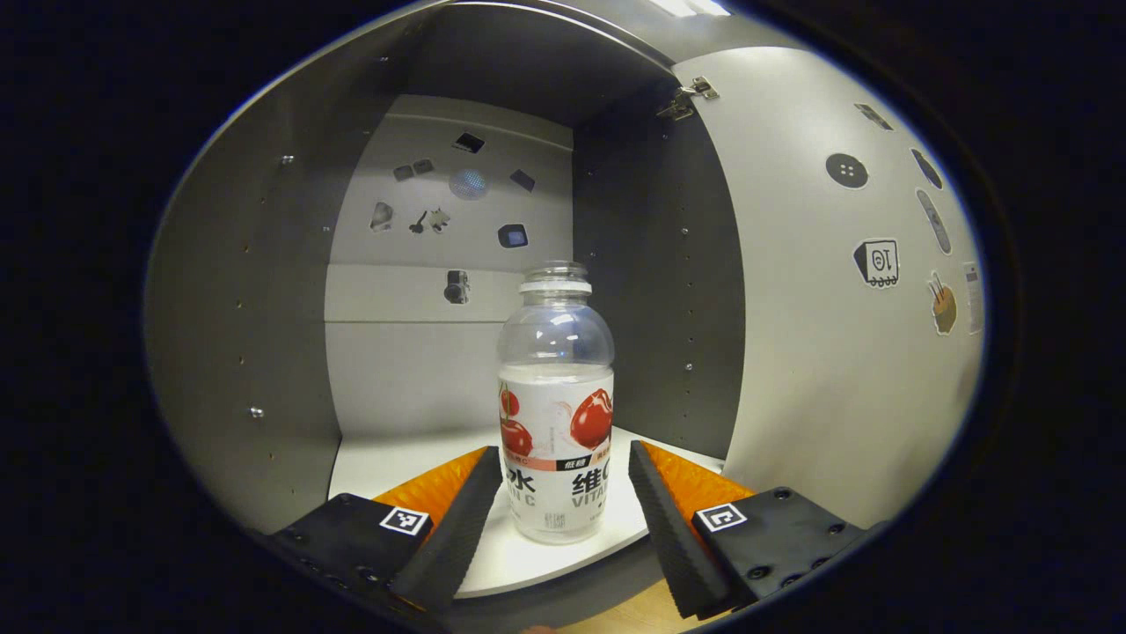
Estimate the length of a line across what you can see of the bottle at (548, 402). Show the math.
Actual size ≈ 5.6 cm
Edge pixels: (500, 402), (611, 402)
Size in the image = 611 − 500 = 111 px
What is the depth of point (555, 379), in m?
0.13
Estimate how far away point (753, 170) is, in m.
0.18
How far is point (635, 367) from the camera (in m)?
0.33
